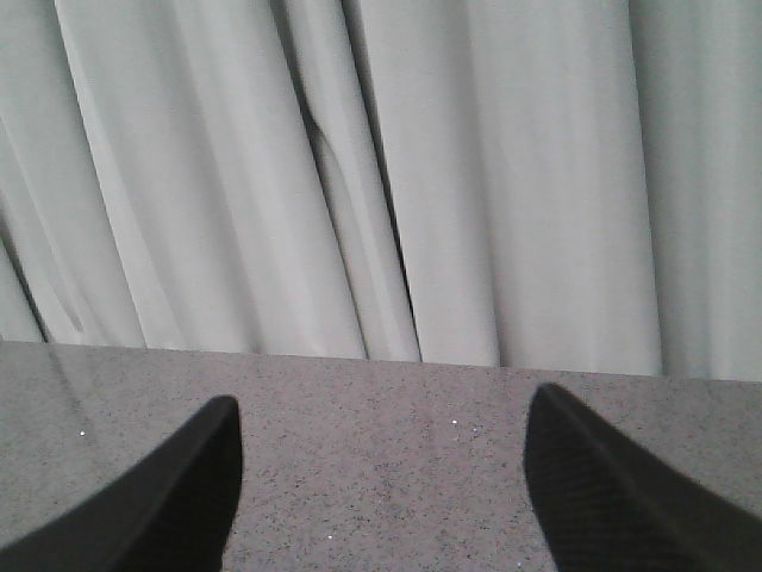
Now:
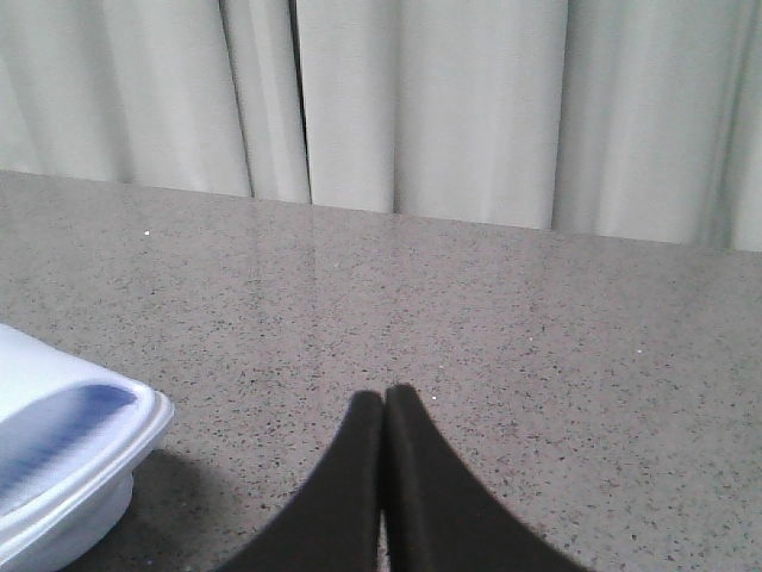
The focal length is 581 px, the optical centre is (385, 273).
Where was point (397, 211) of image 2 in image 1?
[504, 364]
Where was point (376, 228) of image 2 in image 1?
[487, 387]
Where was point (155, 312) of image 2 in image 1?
[302, 509]
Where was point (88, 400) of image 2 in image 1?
out of view
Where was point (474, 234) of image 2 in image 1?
[584, 388]
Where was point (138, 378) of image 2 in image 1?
out of view
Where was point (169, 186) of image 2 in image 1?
[294, 352]
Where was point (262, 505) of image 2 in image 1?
out of view
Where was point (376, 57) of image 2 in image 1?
[469, 235]
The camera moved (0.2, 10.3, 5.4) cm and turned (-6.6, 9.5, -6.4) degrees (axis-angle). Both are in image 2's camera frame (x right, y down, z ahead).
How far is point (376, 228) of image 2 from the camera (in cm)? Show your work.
Same point in image 1: (487, 387)
Lens distortion: small
With the camera's turn undone = (487, 387) rotated by (6.6, -9.5, 6.4) degrees = (380, 323)
Parallax in y = 323 − 228 = 95 px
Pixels from centre = 323 − 273 = 50 px
Depth = (focal length × move down − pixels from centre × move ahead) / parallax = (581 × 10.3 − 50 × 5.4) / 95 = (5984.3 − 270) / 95 = 5714.3 / 95 = 60.2 cm
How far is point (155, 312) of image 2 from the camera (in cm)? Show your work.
Same point in image 1: (302, 509)
Lens distortion: small
With the camera's turn undone = (302, 509) rotated by (6.6, -9.5, 6.4) degrees = (183, 426)
Parallax in y = 426 − 312 = 114 px
Pixels from centre = 426 − 273 = 153 px
Depth = (focal length × move down − pixels from centre × move ahead) / parallax = (581 × 10.3 − 153 × 5.4) / 114 = (5984.3 − 826.2) / 114 = 5158.1 / 114 = 45.2 cm
